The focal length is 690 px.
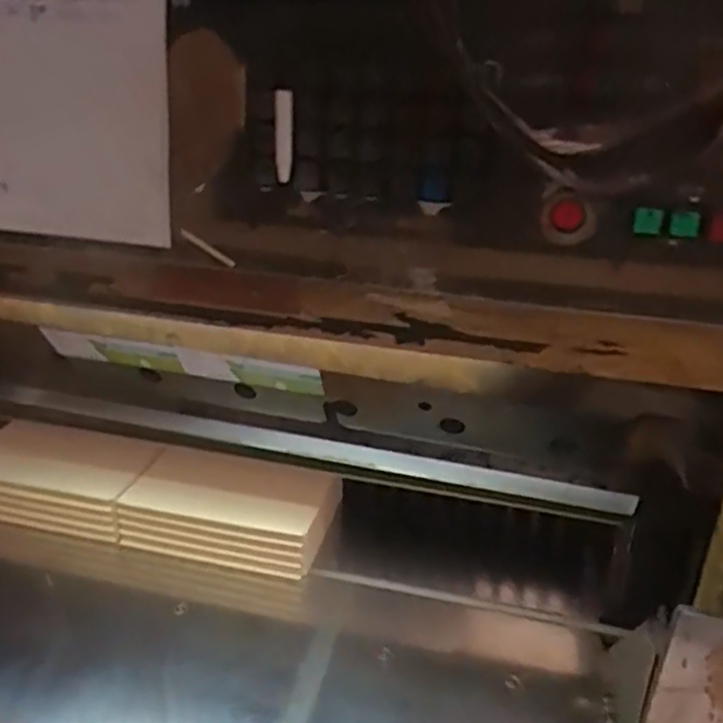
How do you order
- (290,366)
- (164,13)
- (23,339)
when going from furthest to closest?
(23,339)
(290,366)
(164,13)

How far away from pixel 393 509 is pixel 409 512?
2.1 centimetres

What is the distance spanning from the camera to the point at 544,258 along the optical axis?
0.40 meters

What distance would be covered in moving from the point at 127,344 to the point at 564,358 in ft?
1.27

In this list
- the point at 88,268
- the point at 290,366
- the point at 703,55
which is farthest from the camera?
the point at 290,366

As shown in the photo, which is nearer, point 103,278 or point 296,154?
point 296,154

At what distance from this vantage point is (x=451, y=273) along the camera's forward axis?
412 mm

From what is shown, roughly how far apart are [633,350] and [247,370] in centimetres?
32.4

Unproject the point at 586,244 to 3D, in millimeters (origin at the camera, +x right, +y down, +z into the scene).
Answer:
(126, -65, 386)

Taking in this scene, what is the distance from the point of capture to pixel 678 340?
17.10 inches

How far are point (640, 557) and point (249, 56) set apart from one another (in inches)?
21.47

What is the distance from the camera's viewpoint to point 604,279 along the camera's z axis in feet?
1.29

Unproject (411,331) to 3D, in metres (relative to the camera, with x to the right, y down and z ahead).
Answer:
(0.035, -0.021, 0.476)

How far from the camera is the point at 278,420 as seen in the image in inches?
26.56

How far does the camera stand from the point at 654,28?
33.3 cm

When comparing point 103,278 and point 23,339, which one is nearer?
point 103,278

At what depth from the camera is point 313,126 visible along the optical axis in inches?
15.33

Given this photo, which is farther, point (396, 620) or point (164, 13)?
point (396, 620)

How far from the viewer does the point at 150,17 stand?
1.177 feet

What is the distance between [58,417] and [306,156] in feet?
1.60

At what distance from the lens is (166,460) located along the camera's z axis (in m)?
0.80

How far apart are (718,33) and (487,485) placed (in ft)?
1.43

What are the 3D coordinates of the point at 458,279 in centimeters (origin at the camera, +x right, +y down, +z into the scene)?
(5.8, -4.9, 41.3)
